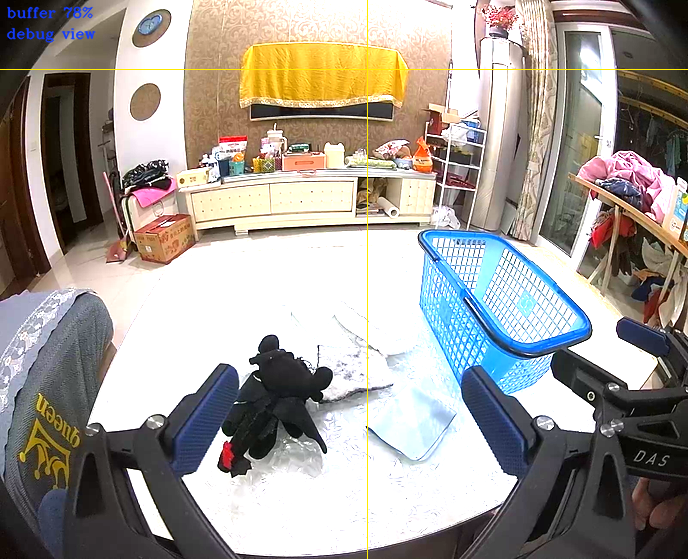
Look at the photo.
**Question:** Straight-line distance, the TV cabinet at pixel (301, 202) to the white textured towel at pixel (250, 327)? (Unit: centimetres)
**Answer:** 141.9

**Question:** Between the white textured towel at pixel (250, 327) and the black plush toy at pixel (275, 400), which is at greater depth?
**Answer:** white textured towel

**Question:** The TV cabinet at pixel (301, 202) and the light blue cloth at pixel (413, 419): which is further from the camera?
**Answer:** TV cabinet

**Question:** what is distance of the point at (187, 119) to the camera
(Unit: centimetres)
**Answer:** 137.6

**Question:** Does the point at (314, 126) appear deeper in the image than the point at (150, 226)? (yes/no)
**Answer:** Yes.

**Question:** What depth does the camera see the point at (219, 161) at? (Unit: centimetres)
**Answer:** 138.0

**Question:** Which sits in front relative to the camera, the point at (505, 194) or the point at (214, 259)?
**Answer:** point at (214, 259)

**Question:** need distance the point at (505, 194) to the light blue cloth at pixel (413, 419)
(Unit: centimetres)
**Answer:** 218.6

